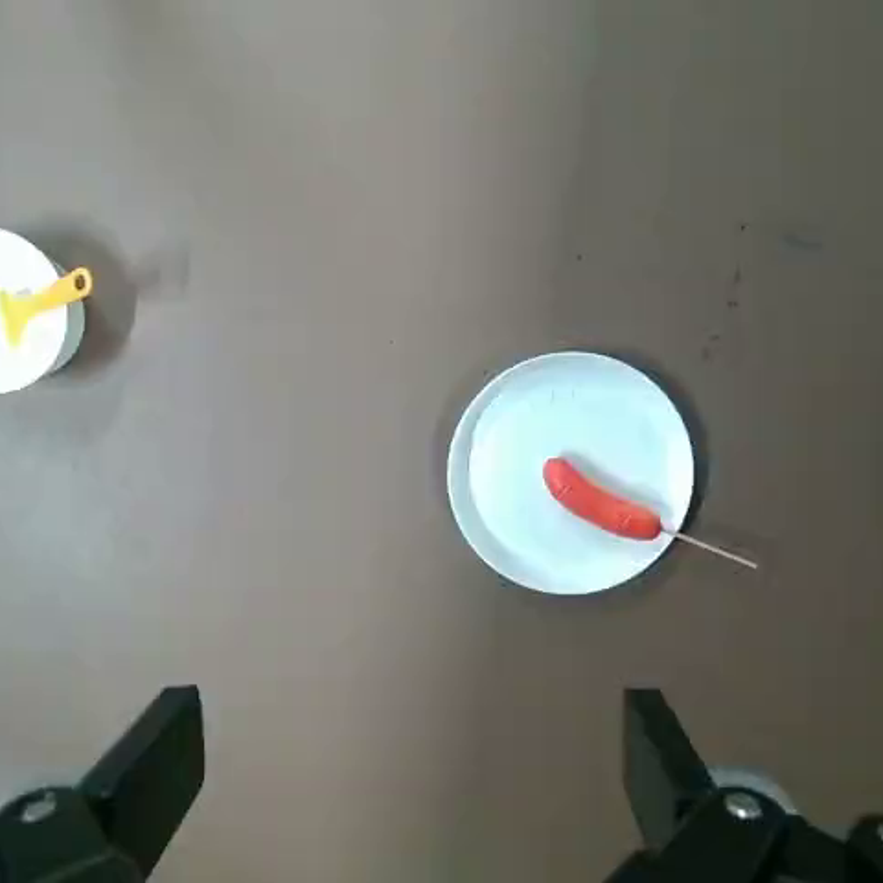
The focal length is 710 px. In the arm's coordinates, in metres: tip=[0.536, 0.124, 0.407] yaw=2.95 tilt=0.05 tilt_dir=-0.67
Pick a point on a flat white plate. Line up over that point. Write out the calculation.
Flat white plate: pixel (512, 534)
Going straight down, the gripper lands at: (470, 467)
Gap right in the picture ≈ 0.032 m
Gap up in the picture ≈ -0.053 m
Picture right, in the arm's axes = (cos(yaw), sin(yaw)) = (cos(2.95), sin(2.95)) = (-0.982, 0.190)
Picture up, in the arm's axes = (-sin(yaw), cos(yaw)) = (-0.190, -0.982)
Move = gap right × picture right + gap up × picture up = 0.032 × (-0.982, 0.190) + (-0.053) × (-0.190, -0.982) = (-0.021, 0.058) m
Target = tip + move = (0.536, 0.124) + (-0.021, 0.058) = (0.515, 0.182) m
Distance to move = √((-0.021)² + 0.058²) = 0.062 m
Already lined up (within 0.02 m)? 0.062 ≥ 0.02, so no
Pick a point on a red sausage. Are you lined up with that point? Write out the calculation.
Red sausage: pixel (602, 503)
Going straight down, the gripper lands at: (470, 467)
Gap right in the picture ≈ 0.097 m
Gap up in the picture ≈ -0.024 m
Picture right, in the arm's axes = (cos(yaw), sin(yaw)) = (cos(2.95), sin(2.95)) = (-0.982, 0.190)
Picture up, in the arm's axes = (-sin(yaw), cos(yaw)) = (-0.190, -0.982)
Move = gap right × picture right + gap up × picture up = 0.097 × (-0.982, 0.190) + (-0.024) × (-0.190, -0.982) = (-0.091, 0.042) m
Target = tip + move = (0.536, 0.124) + (-0.091, 0.042) = (0.445, 0.166) m
Distance to move = √((-0.091)² + 0.042²) = 0.100 m
Lined up (within 0.02 m)? 0.100 ≥ 0.02, so no
